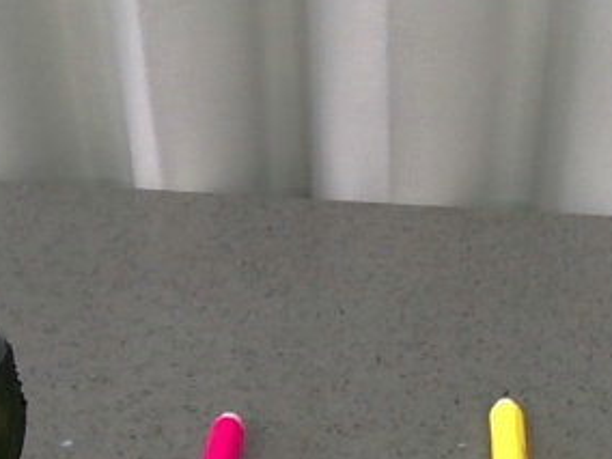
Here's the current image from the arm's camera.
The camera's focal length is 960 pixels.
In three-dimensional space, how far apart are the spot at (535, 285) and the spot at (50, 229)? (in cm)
33.4 centimetres
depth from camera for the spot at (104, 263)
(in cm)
64.3 centimetres
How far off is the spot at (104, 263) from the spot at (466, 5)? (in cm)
29.4 centimetres
